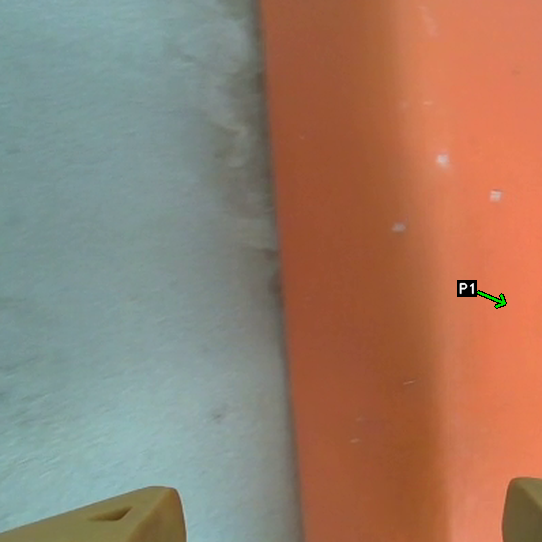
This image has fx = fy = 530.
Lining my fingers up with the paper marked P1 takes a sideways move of 4.0 centimeters right.
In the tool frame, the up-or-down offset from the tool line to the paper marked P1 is 1.8 centimeters up.
